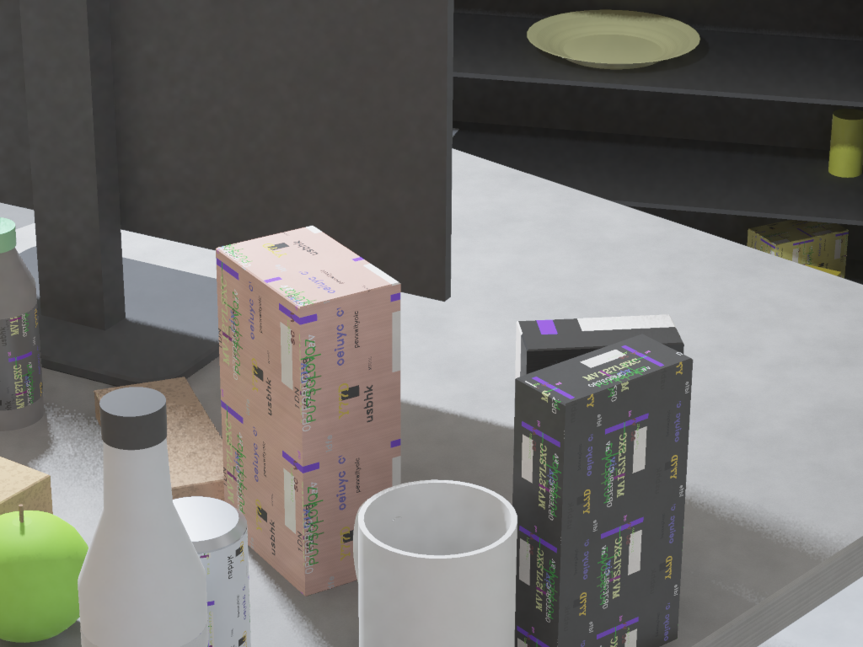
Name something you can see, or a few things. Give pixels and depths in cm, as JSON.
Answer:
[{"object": "bottle", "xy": [140, 538], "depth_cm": 110.2}, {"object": "mug", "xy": [436, 584], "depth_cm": 121.2}]

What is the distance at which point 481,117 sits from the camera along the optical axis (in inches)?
133.85

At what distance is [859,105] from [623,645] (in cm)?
181.5

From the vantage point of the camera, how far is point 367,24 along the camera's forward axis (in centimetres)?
151.7

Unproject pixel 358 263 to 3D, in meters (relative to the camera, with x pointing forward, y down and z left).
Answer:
(1.359, -0.034, 0.041)

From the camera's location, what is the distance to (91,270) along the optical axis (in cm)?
166.8

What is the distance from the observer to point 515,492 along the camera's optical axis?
1.273 meters

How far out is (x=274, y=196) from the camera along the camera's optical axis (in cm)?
160.3

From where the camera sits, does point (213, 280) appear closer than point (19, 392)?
No

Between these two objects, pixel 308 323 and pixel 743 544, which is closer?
pixel 308 323

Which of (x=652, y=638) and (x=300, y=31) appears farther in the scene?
(x=300, y=31)

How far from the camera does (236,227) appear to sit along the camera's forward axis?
1.628 metres

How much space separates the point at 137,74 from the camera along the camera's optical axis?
1.619 meters

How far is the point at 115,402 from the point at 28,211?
249.1cm

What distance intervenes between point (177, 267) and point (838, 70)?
1529 mm

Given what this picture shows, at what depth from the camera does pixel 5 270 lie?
1.529 meters

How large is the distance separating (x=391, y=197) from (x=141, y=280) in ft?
0.923

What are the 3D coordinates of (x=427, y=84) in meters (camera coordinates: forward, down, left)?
(1.513, -0.150, 0.002)
